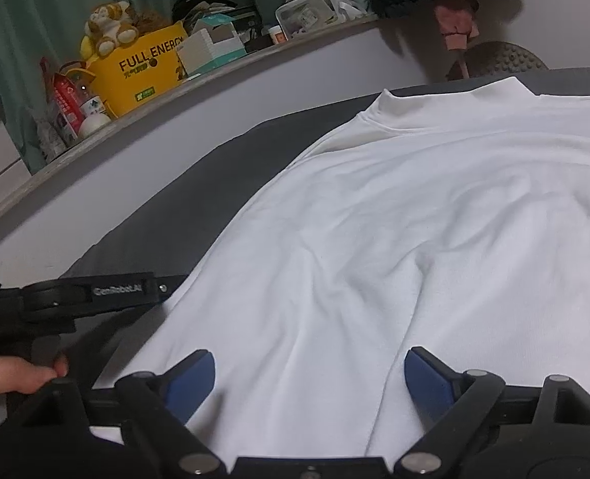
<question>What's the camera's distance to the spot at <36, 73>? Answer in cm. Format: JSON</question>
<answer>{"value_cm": 89.2}</answer>
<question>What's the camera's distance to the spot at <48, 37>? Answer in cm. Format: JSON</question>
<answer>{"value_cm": 89.2}</answer>
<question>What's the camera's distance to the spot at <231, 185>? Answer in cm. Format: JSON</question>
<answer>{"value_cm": 44.9}</answer>
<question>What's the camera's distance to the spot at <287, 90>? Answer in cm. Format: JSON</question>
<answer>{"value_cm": 84.1}</answer>
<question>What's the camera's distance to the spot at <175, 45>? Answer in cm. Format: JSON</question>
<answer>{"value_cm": 98.6}</answer>
